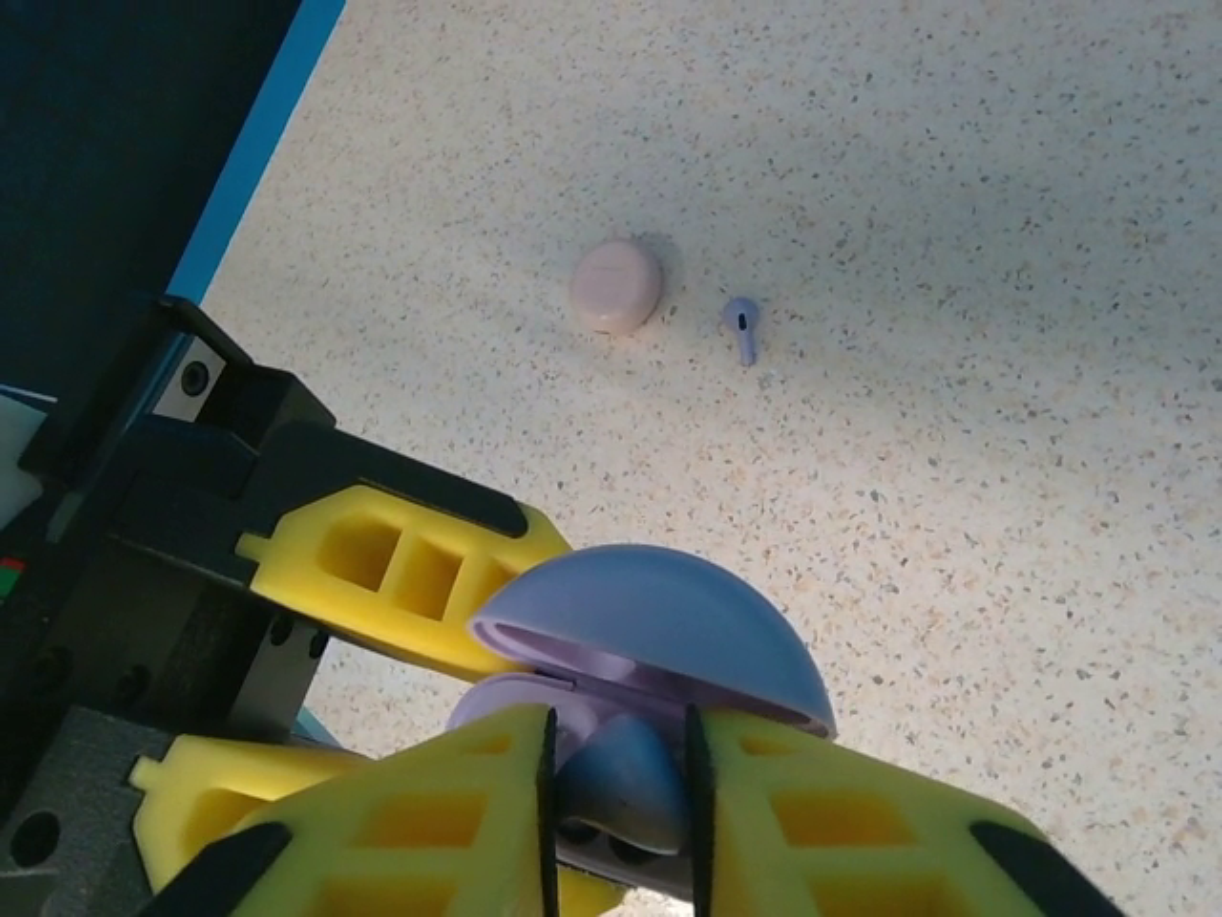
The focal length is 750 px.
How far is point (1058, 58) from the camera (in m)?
0.31
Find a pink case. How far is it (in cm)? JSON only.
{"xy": [615, 287], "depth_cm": 37.4}
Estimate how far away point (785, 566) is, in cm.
32.4
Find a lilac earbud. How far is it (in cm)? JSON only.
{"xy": [621, 786], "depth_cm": 8.5}
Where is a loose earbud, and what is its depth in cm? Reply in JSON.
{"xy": [741, 327], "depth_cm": 34.8}
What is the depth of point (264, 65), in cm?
62.1
